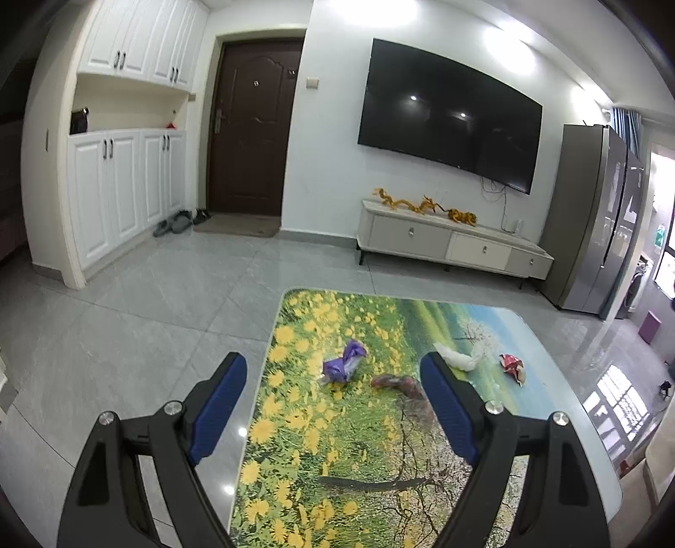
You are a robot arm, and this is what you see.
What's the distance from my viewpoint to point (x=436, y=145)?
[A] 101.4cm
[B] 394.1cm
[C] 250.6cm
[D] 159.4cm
[D] 159.4cm
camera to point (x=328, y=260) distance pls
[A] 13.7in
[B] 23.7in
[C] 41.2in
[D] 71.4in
[D] 71.4in
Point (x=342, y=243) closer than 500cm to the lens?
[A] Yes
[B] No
[A] Yes
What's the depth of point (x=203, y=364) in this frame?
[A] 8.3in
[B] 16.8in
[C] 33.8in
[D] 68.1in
[C] 33.8in
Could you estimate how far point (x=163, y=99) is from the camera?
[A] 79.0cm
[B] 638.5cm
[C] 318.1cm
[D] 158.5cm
[D] 158.5cm
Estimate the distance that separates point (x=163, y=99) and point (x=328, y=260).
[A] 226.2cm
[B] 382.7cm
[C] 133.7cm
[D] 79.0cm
[A] 226.2cm
